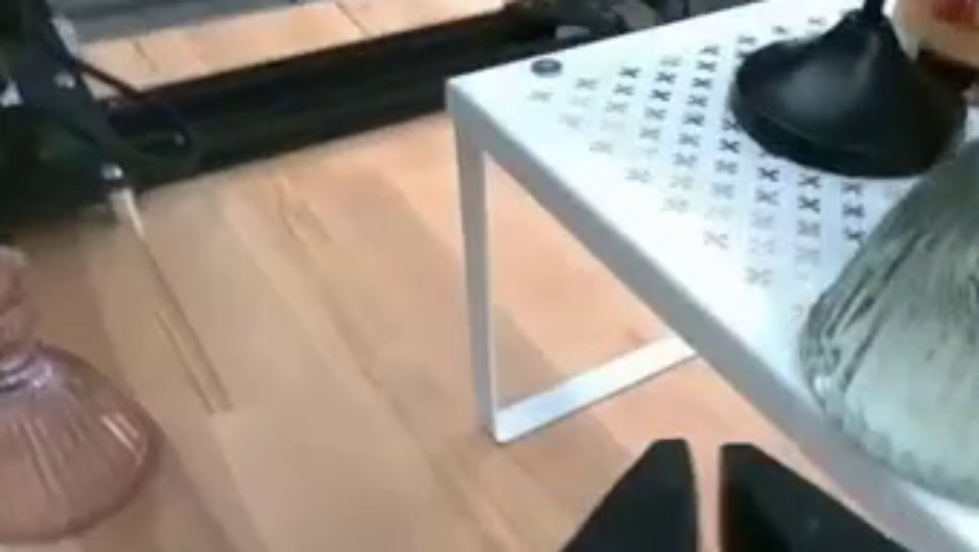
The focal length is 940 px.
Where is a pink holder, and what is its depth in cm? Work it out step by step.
Pixel: (18, 400)
Edge pixels: (0, 247), (74, 535)
Size in the image = √((74 - 0)² + (535 - 247)²) = 297 px
True size ≈ 10.7 cm
Depth = focal length · true size / size in the image = 940 · 10.7 / 297 = 33.9 cm
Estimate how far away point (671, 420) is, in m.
0.395
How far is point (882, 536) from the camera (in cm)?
7.9
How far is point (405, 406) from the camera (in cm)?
39.2
